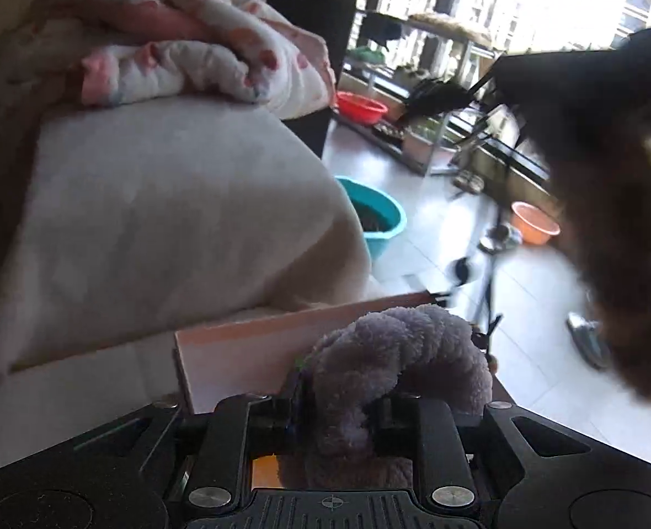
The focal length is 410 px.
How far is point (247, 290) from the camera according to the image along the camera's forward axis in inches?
12.59

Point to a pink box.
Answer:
(241,355)

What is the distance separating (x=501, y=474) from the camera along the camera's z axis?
0.071 m

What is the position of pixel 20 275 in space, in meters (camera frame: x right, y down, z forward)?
(-0.191, 0.005, 0.207)

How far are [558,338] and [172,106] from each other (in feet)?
4.653

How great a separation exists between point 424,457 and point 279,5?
0.807 meters

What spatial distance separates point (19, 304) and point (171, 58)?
10.63 inches

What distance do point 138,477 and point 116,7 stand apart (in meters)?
0.459

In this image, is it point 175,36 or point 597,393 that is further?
point 597,393

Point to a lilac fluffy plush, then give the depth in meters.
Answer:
[401,350], 0.100 meters

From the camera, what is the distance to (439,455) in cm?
7.1

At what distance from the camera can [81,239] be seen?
22.9cm

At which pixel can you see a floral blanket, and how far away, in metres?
(175, 46), 0.346 metres

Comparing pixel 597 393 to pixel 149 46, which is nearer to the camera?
pixel 149 46

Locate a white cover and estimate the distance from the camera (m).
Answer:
(164, 223), 0.258 m

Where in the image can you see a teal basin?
(377,223)

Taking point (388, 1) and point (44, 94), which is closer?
point (44, 94)

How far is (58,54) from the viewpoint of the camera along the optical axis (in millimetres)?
350

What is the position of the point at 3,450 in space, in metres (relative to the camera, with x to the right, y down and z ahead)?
(-0.221, 0.124, 0.195)

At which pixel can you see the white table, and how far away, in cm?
[26, 410], 22.4 cm

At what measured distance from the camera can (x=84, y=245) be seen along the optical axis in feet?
0.763

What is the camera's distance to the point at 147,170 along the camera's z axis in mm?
259

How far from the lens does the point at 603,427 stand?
996 millimetres
